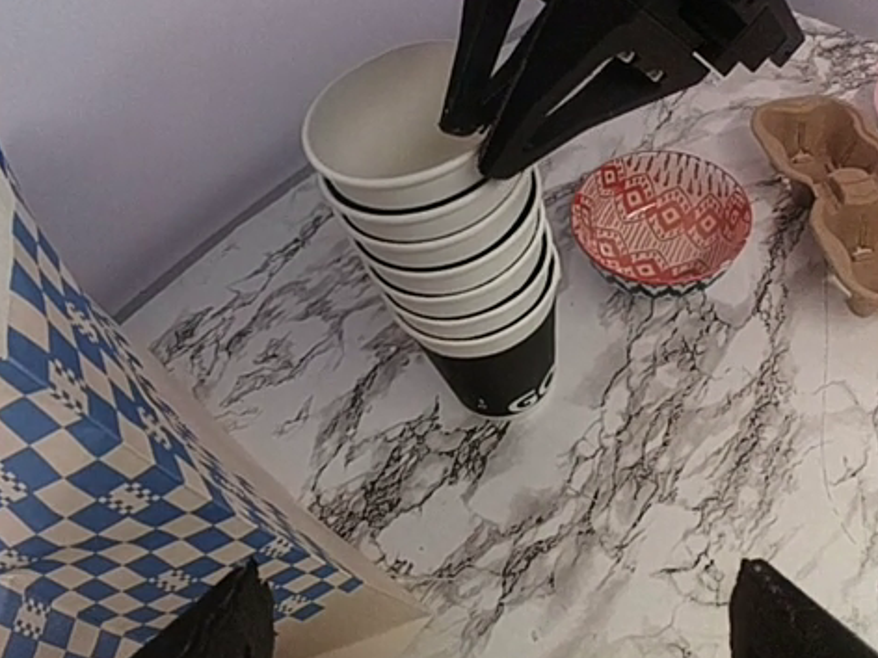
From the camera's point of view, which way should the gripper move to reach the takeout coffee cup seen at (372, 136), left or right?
Left.

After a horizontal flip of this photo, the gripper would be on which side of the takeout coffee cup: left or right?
Left.

